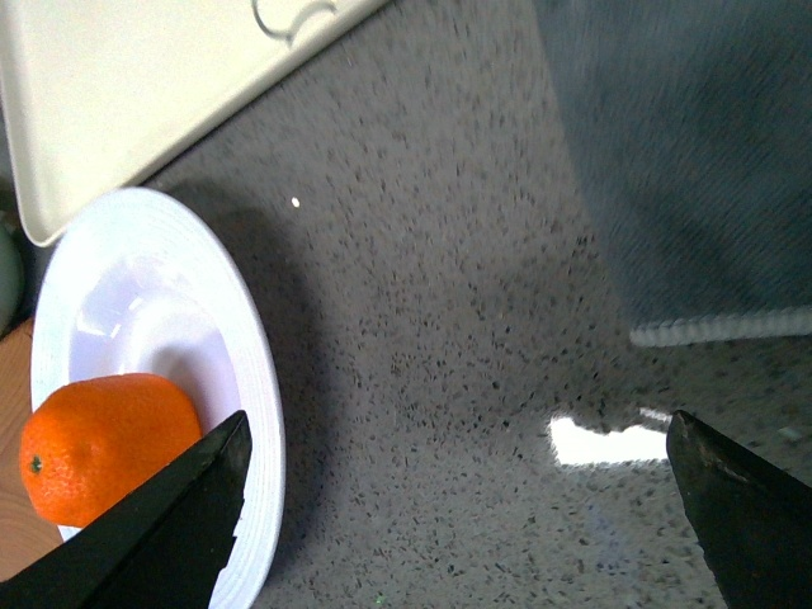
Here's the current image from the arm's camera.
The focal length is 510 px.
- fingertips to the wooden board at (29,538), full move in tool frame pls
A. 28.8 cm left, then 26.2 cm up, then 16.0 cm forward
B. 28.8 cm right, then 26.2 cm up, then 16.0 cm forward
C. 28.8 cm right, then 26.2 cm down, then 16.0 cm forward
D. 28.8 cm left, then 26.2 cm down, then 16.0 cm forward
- D
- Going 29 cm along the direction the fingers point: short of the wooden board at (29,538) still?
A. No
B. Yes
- A
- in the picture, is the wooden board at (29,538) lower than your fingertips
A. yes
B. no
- A
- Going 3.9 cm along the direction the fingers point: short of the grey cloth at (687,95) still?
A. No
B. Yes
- B
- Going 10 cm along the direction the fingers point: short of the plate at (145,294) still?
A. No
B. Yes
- B
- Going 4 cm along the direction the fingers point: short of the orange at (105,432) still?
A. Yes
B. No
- A
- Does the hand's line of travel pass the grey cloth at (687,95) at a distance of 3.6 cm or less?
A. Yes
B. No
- B
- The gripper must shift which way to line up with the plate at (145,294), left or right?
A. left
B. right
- A
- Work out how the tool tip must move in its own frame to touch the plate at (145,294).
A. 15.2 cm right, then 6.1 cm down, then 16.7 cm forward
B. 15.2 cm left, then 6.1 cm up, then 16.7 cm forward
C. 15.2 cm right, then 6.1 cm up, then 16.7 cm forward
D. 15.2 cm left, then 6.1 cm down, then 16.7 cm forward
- D
